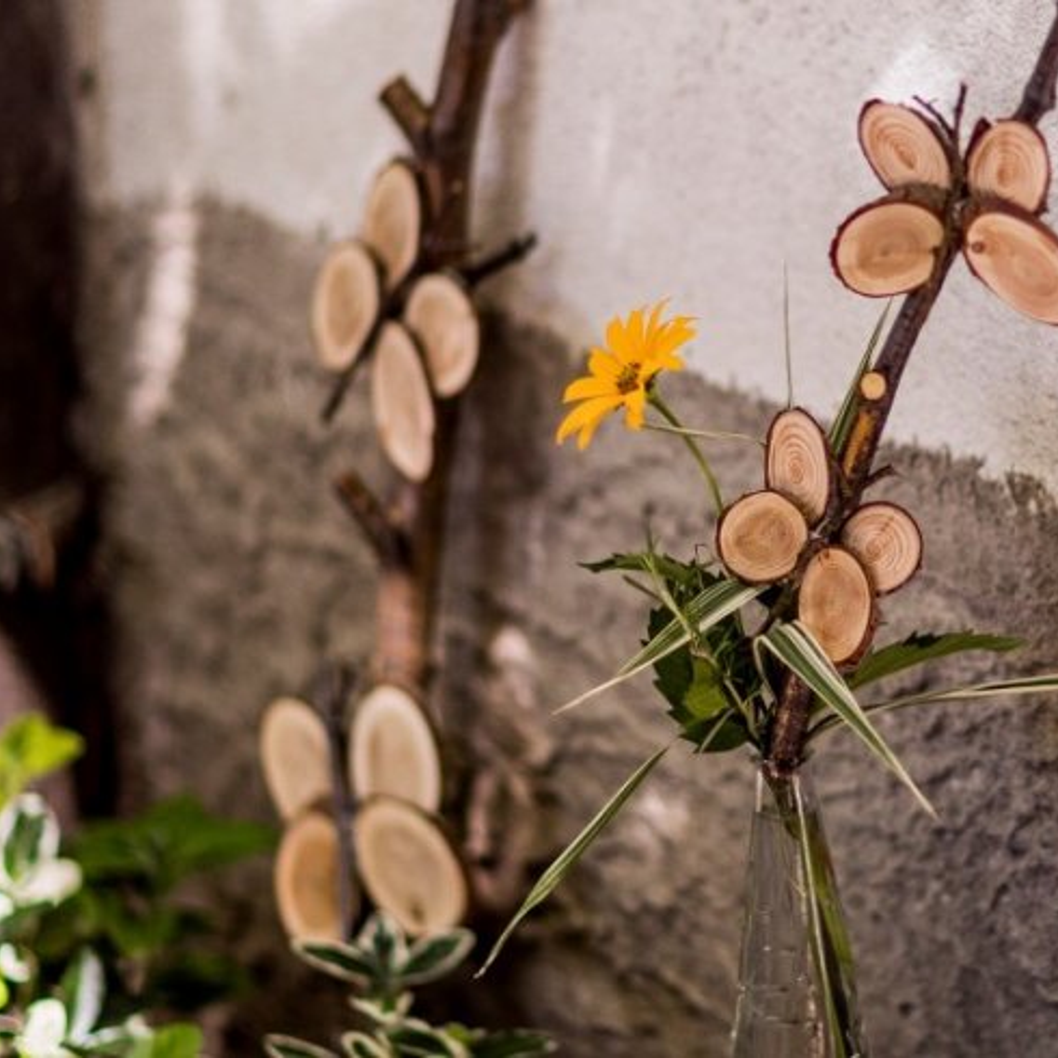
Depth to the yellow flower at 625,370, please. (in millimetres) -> I'd estimate 929 mm.
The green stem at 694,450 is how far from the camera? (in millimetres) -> Looks like 932 mm.
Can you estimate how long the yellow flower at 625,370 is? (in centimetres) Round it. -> 6 cm end to end.
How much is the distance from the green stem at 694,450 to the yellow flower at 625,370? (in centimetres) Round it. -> Around 4 cm.
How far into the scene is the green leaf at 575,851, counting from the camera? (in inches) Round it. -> Close to 36 in.
